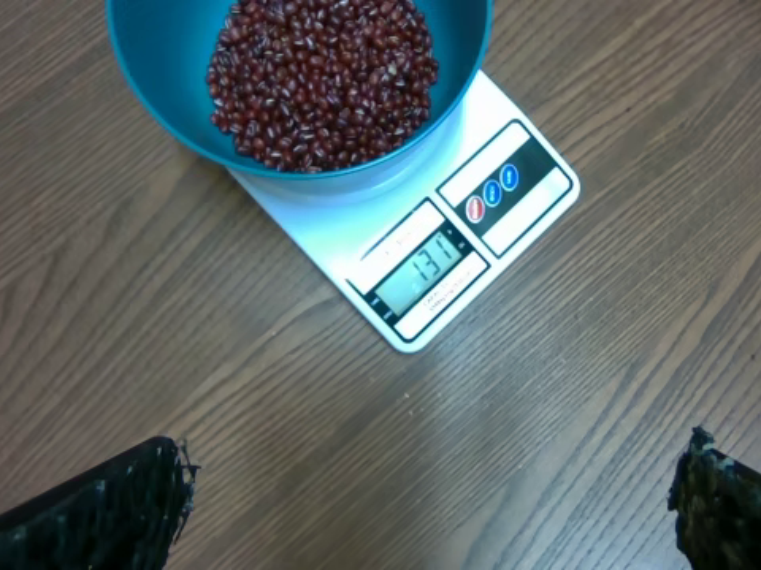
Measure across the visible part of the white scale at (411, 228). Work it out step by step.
Real size ~ 15.2 cm
Edges: (320, 266), (505, 93)
Size in the image = sqrt((505 - 320)**2 + (266 - 93)**2) = 253 px
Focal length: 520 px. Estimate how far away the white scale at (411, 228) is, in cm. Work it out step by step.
Distance from the camera = focal length * real size / size in the image = 520 * 15.2 / 253 = 31.2 cm
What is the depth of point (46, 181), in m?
0.308
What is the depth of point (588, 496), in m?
0.308
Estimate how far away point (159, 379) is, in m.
0.299
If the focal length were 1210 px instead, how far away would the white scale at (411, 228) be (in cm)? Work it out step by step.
Distance from the camera = focal length * real size / size in the image = 1210 * 15.2 / 253 = 72.7 cm
